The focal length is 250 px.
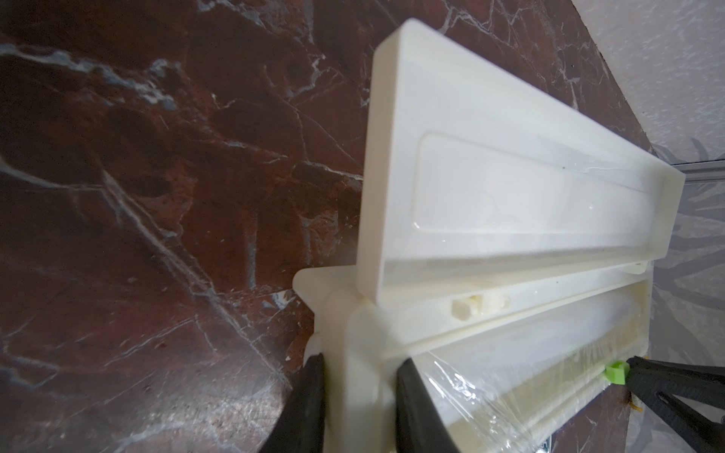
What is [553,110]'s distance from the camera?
10.6 cm

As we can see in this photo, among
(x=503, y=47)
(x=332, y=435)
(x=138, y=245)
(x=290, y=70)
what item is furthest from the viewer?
(x=503, y=47)

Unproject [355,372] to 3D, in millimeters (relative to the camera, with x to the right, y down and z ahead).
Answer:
(-2, 42, 77)

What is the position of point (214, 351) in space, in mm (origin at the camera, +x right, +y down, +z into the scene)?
(-72, 58, 126)

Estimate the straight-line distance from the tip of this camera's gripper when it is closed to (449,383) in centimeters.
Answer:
4.2

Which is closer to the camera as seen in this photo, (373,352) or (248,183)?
(373,352)

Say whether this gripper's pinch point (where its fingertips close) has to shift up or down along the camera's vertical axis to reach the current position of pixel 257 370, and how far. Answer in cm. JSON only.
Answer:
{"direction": "down", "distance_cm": 2.2}

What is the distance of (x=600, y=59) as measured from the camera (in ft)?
1.136

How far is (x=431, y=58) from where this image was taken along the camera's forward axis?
7.0cm

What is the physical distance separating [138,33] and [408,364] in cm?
16.2

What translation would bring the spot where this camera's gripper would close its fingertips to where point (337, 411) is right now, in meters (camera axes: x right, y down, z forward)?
(-0.006, -0.003, -0.027)

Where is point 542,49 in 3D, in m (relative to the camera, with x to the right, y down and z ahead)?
(0.192, -0.175, 0.268)

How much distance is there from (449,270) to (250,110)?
11.8 cm

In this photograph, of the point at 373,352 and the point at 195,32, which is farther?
the point at 195,32

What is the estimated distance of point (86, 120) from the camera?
3.91 inches

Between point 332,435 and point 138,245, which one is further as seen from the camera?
point 138,245

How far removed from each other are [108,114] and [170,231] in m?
0.049

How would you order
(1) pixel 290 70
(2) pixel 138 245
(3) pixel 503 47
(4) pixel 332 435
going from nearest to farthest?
(4) pixel 332 435, (2) pixel 138 245, (1) pixel 290 70, (3) pixel 503 47

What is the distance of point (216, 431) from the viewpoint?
128 millimetres

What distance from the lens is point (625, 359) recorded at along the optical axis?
212mm

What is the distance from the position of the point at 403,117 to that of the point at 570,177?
0.103 metres

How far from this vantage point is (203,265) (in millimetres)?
121

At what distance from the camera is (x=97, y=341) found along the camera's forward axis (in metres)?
0.104

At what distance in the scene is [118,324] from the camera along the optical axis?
0.107 m

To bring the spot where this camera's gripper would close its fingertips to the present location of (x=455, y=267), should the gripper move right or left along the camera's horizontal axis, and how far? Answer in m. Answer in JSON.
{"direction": "right", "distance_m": 0.035}

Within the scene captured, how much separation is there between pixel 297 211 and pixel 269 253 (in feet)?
0.087

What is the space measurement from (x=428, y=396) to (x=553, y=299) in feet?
0.321
